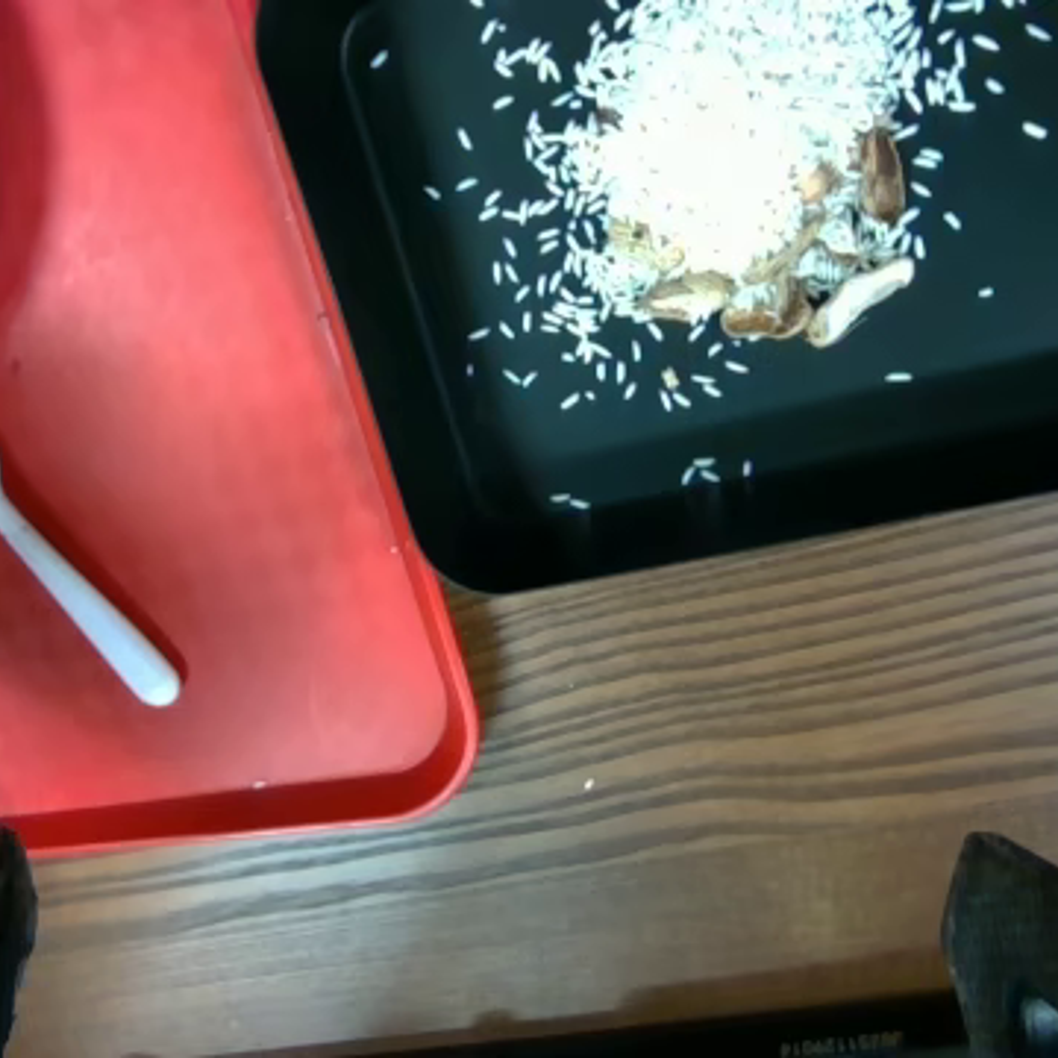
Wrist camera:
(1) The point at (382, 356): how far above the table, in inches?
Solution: 0.9 inches
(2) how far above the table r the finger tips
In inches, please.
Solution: 9.0 inches
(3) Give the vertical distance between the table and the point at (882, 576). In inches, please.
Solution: 0.0 inches
